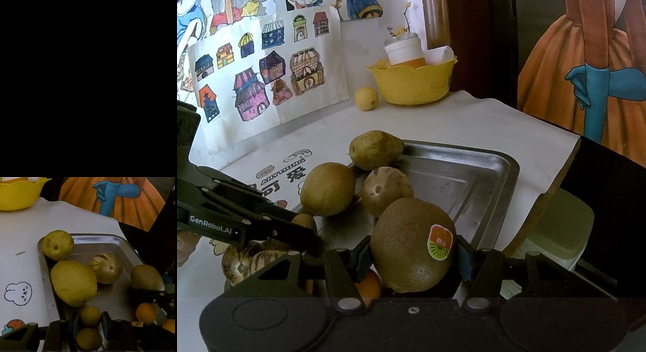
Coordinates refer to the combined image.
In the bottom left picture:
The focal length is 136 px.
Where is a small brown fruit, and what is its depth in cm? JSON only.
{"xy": [90, 316], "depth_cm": 14.4}
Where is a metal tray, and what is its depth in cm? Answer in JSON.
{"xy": [103, 243], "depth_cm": 30.2}
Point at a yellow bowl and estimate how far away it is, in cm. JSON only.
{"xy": [15, 194], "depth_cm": 25.6}
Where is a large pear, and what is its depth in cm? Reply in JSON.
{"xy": [73, 282], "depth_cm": 15.1}
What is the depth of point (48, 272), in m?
0.191
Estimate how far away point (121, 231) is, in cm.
41.4
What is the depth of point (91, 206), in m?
0.665
